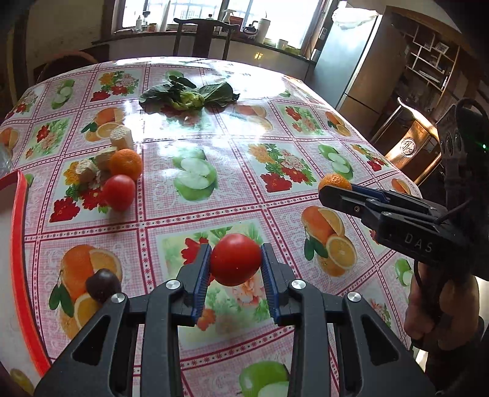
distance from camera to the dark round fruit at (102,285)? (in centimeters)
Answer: 9.6 cm
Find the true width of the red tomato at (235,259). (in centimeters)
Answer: 3.0 cm
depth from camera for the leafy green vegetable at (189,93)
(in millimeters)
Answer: 257 mm
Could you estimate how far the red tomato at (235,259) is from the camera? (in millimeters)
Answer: 103 mm
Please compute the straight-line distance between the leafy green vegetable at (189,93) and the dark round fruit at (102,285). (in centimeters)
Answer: 27.8 cm
